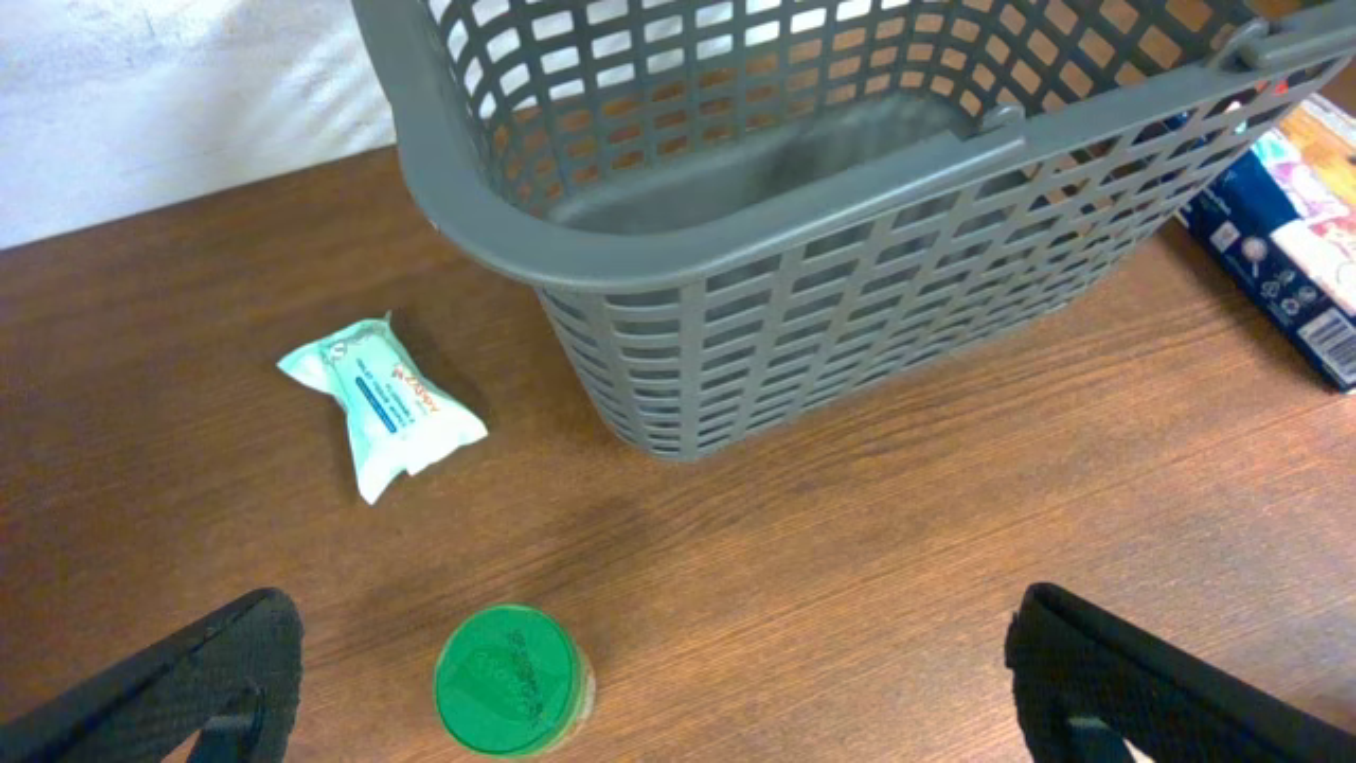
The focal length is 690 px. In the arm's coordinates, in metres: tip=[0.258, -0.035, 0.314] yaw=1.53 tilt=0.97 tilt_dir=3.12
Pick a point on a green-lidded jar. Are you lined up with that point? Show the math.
Green-lidded jar: pixel (511, 675)
Spot straight below the gripper: (690, 733)
Error right in the picture ≈ -0.083 m
Error up in the picture ≈ 0.020 m
Picture right, in the arm's axes = (cos(yaw), sin(yaw)) = (cos(1.53), sin(1.53)) = (0.041, 0.999)
Picture up, in the arm's axes = (-sin(yaw), cos(yaw)) = (-0.999, 0.041)
Move = error right · picture right + error up · picture up = -0.083 · (0.041, 0.999) + 0.020 · (-0.999, 0.041) = (-0.023, -0.082) m
Target = tip + move = (0.258, -0.035) + (-0.023, -0.082) = (0.235, -0.117) m
Distance to move = √((-0.023)² + (-0.082)²) = 0.085 m
Lined up (within 0.02 m)? 0.085 ≥ 0.02, so no
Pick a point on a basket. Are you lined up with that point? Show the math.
Basket: pixel (751, 232)
Spot straight below the gripper: (690, 733)
Error right in the picture ≈ 0.018 m
Error up in the picture ≈ 0.113 m
Picture right, in the arm's axes = (cos(yaw), sin(yaw)) = (cos(1.53), sin(1.53)) = (0.041, 0.999)
Picture up, in the arm's axes = (-sin(yaw), cos(yaw)) = (-0.999, 0.041)
Move = error right · picture right + error up · picture up = 0.018 · (0.041, 0.999) + 0.113 · (-0.999, 0.041) = (-0.112, 0.023) m
Target = tip + move = (0.258, -0.035) + (-0.112, 0.023) = (0.146, -0.012) m
Distance to move = √((-0.112)² + 0.023²) = 0.114 m
Lined up (within 0.02 m)? 0.114 ≥ 0.02, so no
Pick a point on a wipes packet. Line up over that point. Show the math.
Wipes packet: pixel (412, 424)
Spot straight below the gripper: (690, 733)
Error right in the picture ≈ -0.179 m
Error up in the picture ≈ 0.173 m
Picture right, in the arm's axes = (cos(yaw), sin(yaw)) = (cos(1.53), sin(1.53)) = (0.041, 0.999)
Picture up, in the arm's axes = (-sin(yaw), cos(yaw)) = (-0.999, 0.041)
Move = error right · picture right + error up · picture up = -0.179 · (0.041, 0.999) + 0.173 · (-0.999, 0.041) = (-0.180, -0.172) m
Target = tip + move = (0.258, -0.035) + (-0.180, -0.172) = (0.078, -0.207) m
Distance to move = √((-0.180)² + (-0.172)²) = 0.249 m
Lined up before moving (within 0.02 m)? 0.249 ≥ 0.02, so no
